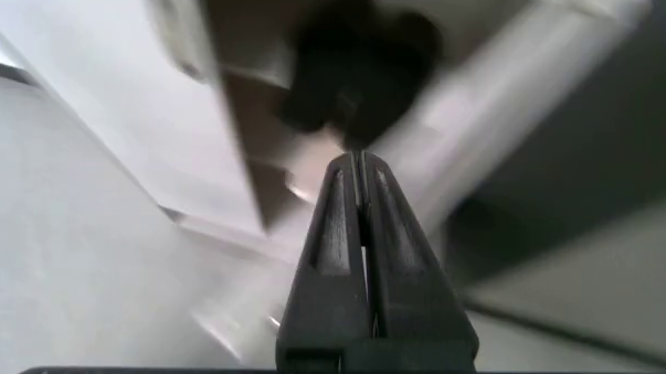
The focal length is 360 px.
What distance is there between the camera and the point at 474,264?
738 mm

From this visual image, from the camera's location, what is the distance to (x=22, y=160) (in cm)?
107.5

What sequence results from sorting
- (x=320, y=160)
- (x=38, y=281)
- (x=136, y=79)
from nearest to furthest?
(x=136, y=79)
(x=320, y=160)
(x=38, y=281)

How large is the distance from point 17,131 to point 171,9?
1.162 m

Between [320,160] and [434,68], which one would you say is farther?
[320,160]

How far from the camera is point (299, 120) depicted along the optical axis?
437 millimetres

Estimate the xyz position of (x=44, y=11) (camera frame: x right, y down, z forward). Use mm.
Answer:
(-290, -177, 357)

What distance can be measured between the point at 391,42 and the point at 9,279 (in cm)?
113.7

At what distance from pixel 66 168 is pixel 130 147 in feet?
2.158

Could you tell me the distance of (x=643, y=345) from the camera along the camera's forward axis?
85.3 cm

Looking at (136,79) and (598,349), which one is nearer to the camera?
(136,79)

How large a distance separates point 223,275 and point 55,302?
43.3 cm

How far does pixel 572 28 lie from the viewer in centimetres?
22.8

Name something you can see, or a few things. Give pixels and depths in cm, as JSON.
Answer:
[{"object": "black slippers", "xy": [361, 63], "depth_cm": 46.7}]

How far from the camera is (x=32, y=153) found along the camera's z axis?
3.562 feet

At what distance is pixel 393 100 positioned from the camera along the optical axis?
1.480 ft

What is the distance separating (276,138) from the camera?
703mm

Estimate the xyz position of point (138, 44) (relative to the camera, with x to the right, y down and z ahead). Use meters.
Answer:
(-0.201, -0.147, 0.367)
